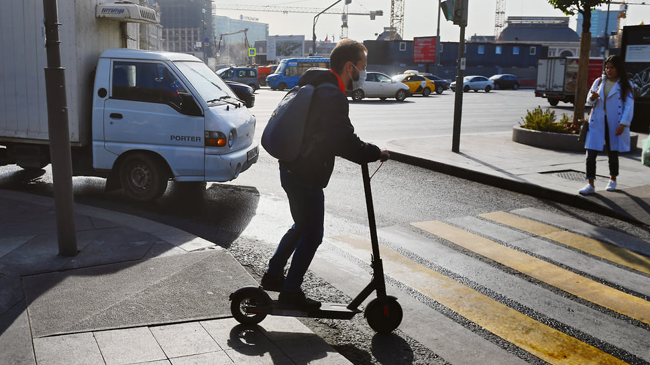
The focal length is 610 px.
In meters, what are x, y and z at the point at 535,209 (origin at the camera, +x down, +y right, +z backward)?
(0.34, 2.67, -7.81)

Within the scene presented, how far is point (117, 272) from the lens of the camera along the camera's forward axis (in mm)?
4823

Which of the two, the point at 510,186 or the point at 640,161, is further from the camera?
the point at 640,161

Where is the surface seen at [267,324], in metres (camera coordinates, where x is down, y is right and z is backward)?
(0.96, -0.39, -4.07)

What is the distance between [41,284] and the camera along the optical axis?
4484 millimetres

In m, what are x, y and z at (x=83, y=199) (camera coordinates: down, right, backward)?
(0.22, -3.21, -7.93)

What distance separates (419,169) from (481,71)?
57.5 metres

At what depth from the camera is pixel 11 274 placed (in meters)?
4.67

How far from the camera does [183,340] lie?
370 centimetres

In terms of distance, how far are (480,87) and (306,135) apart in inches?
1739

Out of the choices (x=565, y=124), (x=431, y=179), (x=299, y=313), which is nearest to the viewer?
(x=299, y=313)

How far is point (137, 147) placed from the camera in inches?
294

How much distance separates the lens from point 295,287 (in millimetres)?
3927

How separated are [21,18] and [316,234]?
580 centimetres

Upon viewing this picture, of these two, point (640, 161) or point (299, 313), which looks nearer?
point (299, 313)

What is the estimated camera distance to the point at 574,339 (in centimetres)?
410

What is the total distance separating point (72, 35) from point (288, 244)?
16.1 ft

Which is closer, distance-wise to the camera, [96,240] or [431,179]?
[96,240]

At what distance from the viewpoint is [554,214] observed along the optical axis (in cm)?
754

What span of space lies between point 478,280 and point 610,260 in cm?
151

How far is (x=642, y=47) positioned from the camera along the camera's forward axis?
16.1 metres

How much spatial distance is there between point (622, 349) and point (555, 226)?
3133mm

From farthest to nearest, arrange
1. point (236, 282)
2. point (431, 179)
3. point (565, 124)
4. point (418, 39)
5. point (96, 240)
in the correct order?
point (418, 39) → point (565, 124) → point (431, 179) → point (96, 240) → point (236, 282)
